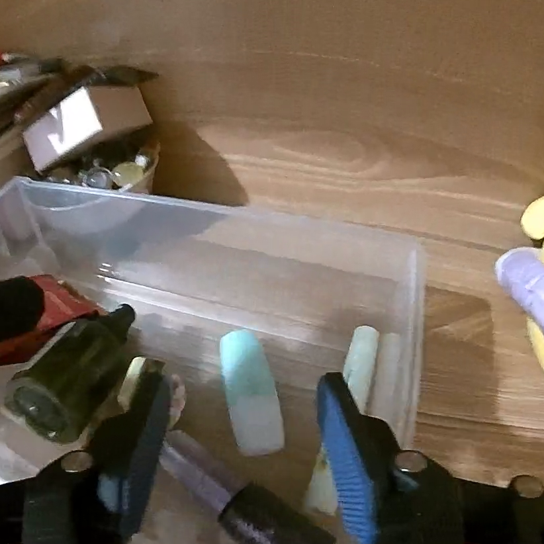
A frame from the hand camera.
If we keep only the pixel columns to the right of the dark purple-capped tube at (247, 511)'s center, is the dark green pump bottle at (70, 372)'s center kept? no
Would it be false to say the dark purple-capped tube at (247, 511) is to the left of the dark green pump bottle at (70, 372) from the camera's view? yes
